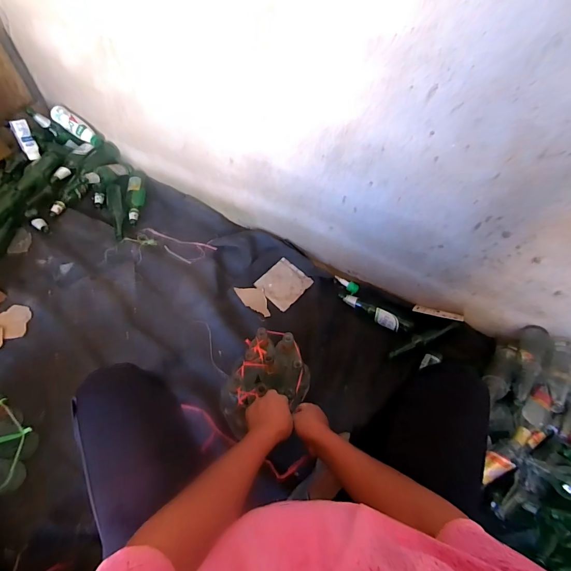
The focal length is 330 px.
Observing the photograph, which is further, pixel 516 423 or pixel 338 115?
pixel 516 423

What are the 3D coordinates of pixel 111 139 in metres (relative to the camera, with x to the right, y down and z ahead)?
(-0.684, -0.576, 1.318)

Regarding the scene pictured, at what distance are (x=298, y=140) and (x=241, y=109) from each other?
18.2 centimetres

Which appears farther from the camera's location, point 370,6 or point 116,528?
point 370,6

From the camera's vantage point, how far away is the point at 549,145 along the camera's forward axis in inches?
25.38

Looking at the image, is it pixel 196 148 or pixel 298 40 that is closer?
pixel 298 40

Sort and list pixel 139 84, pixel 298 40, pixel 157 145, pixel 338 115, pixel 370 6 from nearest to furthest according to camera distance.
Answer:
1. pixel 370 6
2. pixel 298 40
3. pixel 338 115
4. pixel 139 84
5. pixel 157 145

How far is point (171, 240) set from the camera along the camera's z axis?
125.6cm

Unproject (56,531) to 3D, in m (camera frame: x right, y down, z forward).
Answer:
(-0.516, 0.554, 0.754)

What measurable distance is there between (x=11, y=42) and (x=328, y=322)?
4.744 ft

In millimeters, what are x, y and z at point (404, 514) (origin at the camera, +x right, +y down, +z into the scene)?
(161, 310, 454)

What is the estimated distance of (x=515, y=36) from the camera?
55.0cm

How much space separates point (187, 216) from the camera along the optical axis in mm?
1316

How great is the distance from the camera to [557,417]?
0.87m

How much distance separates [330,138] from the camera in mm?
858

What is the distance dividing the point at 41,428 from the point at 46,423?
0.61 inches

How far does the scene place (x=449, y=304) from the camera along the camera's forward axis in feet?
3.52

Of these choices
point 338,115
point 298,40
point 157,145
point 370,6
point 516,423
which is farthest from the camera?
point 157,145

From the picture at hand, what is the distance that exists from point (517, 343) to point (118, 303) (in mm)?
1247

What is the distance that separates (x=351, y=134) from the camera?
817 mm

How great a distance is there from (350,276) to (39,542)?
1.08 meters

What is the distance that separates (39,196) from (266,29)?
100.3 centimetres

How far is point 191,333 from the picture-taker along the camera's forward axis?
102.4 cm
